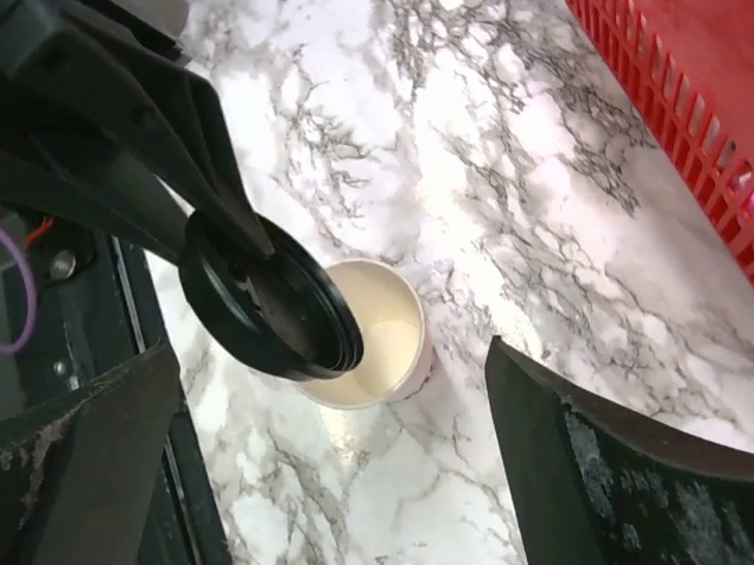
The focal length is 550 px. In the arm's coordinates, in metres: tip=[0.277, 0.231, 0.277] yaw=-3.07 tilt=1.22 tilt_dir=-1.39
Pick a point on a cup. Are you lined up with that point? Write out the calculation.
Cup: pixel (393, 339)
Spot straight below the gripper: (451, 427)
Error right in the image ≈ -0.039 m
Error up in the image ≈ 0.067 m
Image right, in the arm's axes = (cos(yaw), sin(yaw)) = (cos(-3.07), sin(-3.07)) = (-0.997, -0.072)
Image up, in the arm's axes = (-sin(yaw), cos(yaw)) = (0.072, -0.997)
Move = error right * image right + error up * image up = -0.039 * (-0.997, -0.072) + 0.067 * (0.072, -0.997) = (0.044, -0.064) m
New position = tip + move = (0.277, 0.231) + (0.044, -0.064) = (0.321, 0.167) m
Length of the move = sqrt(0.044^2 + (-0.064)^2) = 0.078 m
Lined up (within 0.02 m)? 0.078 >= 0.02, so no
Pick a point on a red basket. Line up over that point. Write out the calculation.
Red basket: pixel (690, 25)
Spot straight below the gripper: (451, 427)
Error right in the image ≈ 0.149 m
Error up in the image ≈ 0.177 m
Image right, in the arm's axes = (cos(yaw), sin(yaw)) = (cos(-3.07), sin(-3.07)) = (-0.997, -0.072)
Image up, in the arm's axes = (-sin(yaw), cos(yaw)) = (0.072, -0.997)
Move = error right * image right + error up * image up = 0.149 * (-0.997, -0.072) + 0.177 * (0.072, -0.997) = (-0.136, -0.187) m
New position = tip + move = (0.277, 0.231) + (-0.136, -0.187) = (0.141, 0.044) m
Length of the move = sqrt((-0.136)^2 + (-0.187)^2) = 0.231 m
Already lined up (within 0.02 m)? 0.231 >= 0.02, so no
